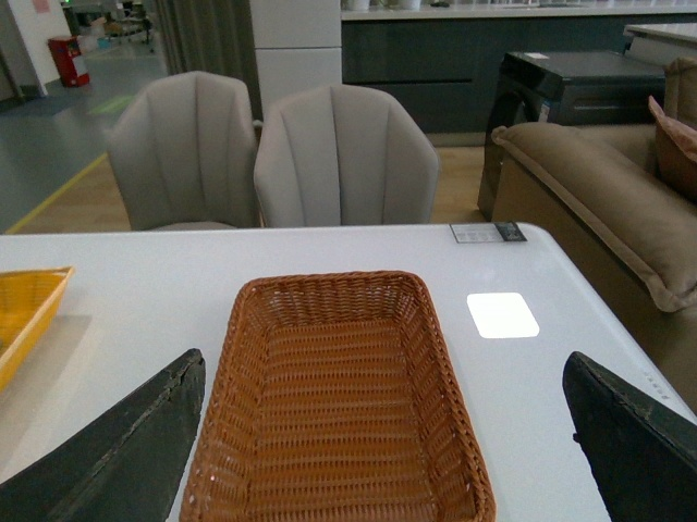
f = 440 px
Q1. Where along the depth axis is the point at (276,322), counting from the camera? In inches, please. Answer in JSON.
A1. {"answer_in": 23.0}

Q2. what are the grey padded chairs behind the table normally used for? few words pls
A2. Sitting on

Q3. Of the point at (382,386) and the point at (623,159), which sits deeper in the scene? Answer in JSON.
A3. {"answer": "point at (623,159)"}

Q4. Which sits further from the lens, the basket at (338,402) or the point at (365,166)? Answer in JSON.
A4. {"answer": "point at (365,166)"}

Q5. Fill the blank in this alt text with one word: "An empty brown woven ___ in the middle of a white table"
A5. basket

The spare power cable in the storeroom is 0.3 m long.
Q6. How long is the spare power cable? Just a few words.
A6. 0.3 m long

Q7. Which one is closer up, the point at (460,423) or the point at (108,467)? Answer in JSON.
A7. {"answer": "point at (108,467)"}

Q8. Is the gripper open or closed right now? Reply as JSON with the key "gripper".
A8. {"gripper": "open"}

